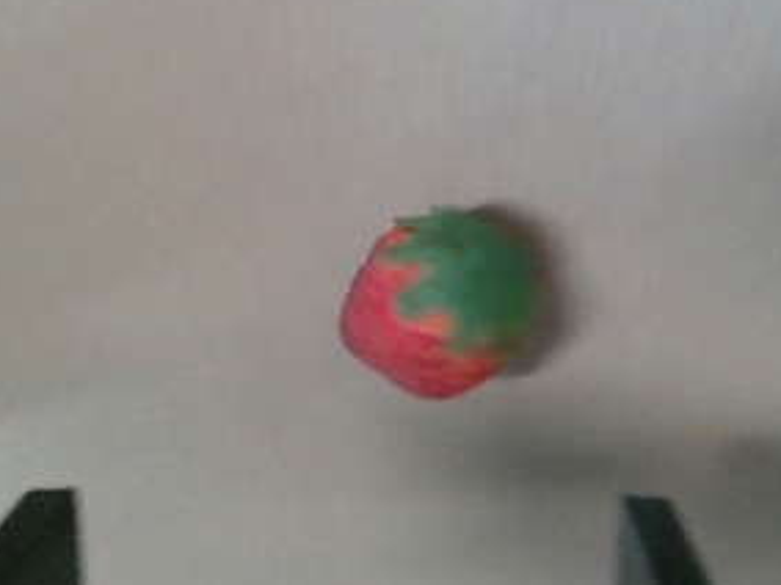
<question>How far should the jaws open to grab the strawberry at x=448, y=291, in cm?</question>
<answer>about 3.1 cm</answer>
